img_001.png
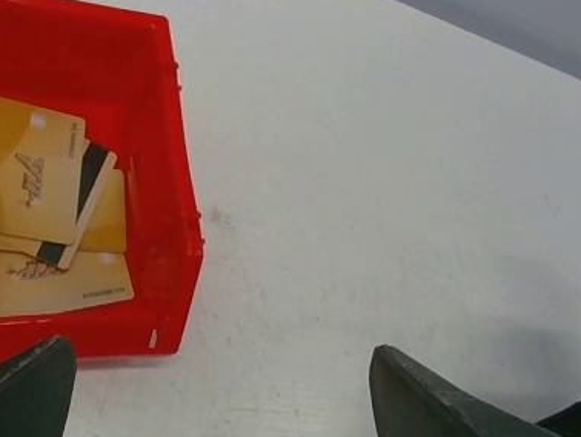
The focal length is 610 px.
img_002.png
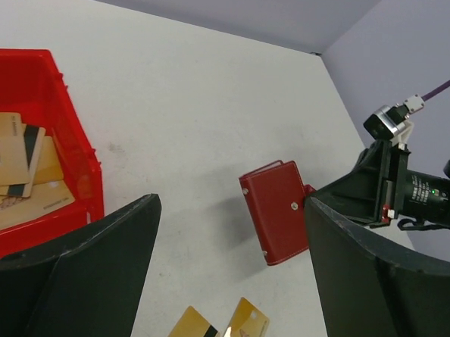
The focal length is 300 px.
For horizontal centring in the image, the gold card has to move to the right.
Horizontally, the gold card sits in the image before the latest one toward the left.
